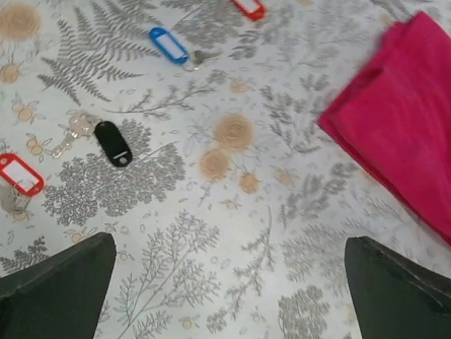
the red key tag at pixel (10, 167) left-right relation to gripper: left
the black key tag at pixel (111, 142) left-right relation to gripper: left
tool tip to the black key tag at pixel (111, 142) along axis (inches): 8
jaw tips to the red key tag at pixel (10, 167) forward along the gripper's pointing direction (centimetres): 16
